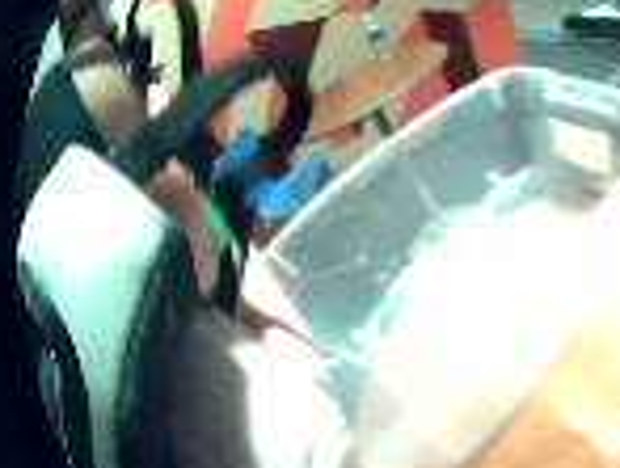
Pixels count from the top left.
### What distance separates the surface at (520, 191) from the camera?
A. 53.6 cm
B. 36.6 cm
B. 36.6 cm

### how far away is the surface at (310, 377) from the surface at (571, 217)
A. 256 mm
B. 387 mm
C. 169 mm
B. 387 mm

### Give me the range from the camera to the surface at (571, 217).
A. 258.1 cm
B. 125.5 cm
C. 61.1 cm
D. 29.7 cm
D. 29.7 cm

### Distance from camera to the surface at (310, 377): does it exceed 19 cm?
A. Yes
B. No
A. Yes

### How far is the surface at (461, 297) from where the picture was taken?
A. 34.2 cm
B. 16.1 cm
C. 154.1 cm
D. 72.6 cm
A. 34.2 cm

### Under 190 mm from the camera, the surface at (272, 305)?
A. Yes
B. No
B. No

